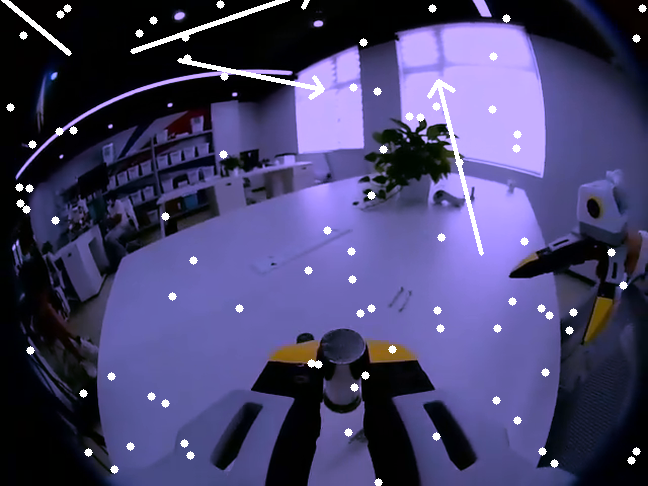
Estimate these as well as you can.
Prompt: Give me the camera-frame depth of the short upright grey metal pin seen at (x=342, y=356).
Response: about 0.08 metres

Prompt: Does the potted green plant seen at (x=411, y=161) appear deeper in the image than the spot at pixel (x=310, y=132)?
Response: no

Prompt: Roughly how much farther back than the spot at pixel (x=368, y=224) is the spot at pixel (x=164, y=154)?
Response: about 2.57 metres

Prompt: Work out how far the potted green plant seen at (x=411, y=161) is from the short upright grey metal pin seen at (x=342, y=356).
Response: about 0.85 metres

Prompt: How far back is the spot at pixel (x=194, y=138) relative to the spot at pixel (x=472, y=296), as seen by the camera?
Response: about 3.30 metres

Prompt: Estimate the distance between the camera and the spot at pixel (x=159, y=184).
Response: about 3.33 metres

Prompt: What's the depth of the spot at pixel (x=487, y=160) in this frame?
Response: about 1.78 metres

